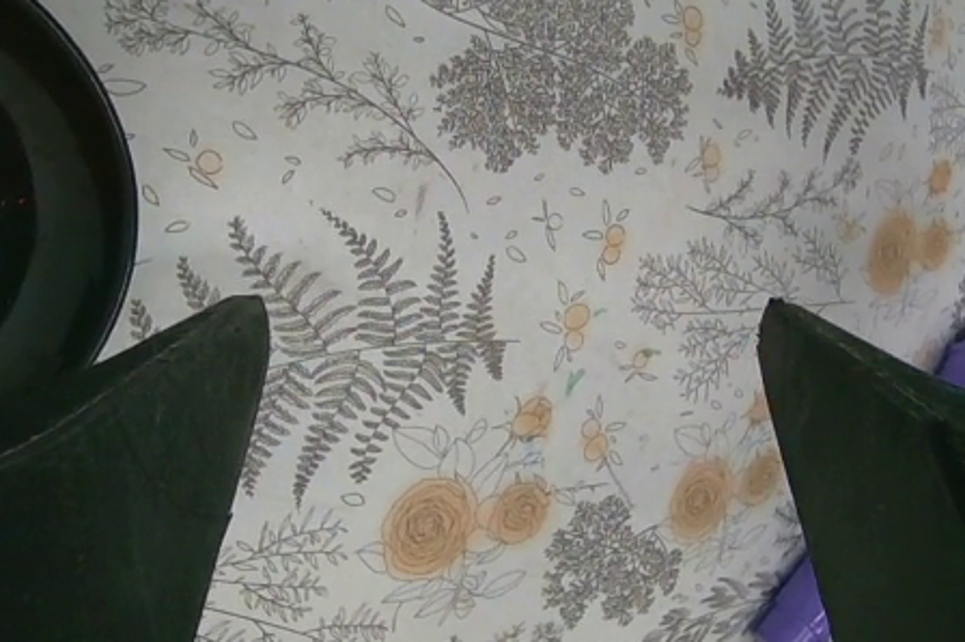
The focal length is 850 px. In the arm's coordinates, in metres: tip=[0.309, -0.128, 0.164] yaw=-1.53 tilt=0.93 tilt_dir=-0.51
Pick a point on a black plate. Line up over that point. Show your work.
Black plate: at (18, 302)
Where the gripper would land: (255, 229)
Error right in the picture ≈ -0.067 m
Error up in the picture ≈ -0.014 m
Picture right, in the arm's axes = (cos(yaw), sin(yaw)) = (cos(-1.53), sin(-1.53)) = (0.041, -0.999)
Picture up, in the arm's axes = (-sin(yaw), cos(yaw)) = (0.999, 0.041)
Move = error right × picture right + error up × picture up = -0.067 × (0.041, -0.999) + (-0.014) × (0.999, 0.041) = (-0.017, 0.066) m
New position = tip + move = (0.309, -0.128) + (-0.017, 0.066) = (0.292, -0.062) m
Length of the move = √((-0.017)² + 0.066²) = 0.068 m
Lined up already (within 0.02 m)? 0.068 ≥ 0.02, so no
